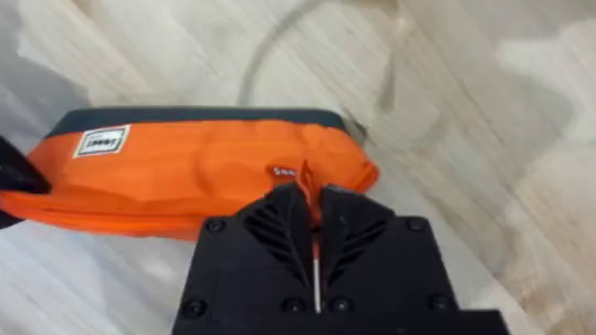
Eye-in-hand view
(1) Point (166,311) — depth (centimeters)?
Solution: 36.2cm
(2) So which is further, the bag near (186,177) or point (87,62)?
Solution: Point (87,62)
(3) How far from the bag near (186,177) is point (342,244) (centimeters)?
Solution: 12.6cm
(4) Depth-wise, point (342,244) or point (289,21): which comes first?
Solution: Point (342,244)
